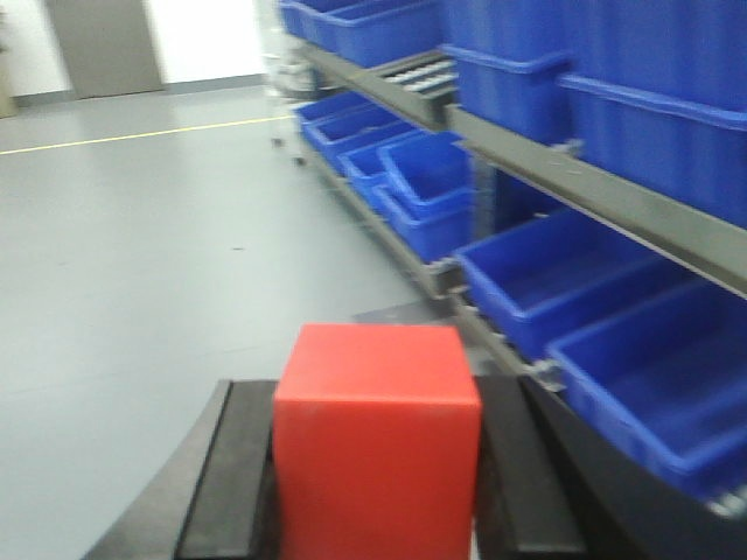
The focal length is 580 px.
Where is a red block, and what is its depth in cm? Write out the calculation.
Position in the image: (377, 420)
Edge pixels: (273, 442), (477, 442)
Span in pixels = 477 - 273 = 204 px
Actual span: about 3.3 cm
Depth = focal length * actual span / span in pixels = 580 * 3.3 / 204 = 9.4 cm
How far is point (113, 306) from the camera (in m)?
2.08
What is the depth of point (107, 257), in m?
2.42
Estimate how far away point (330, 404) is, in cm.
9.0
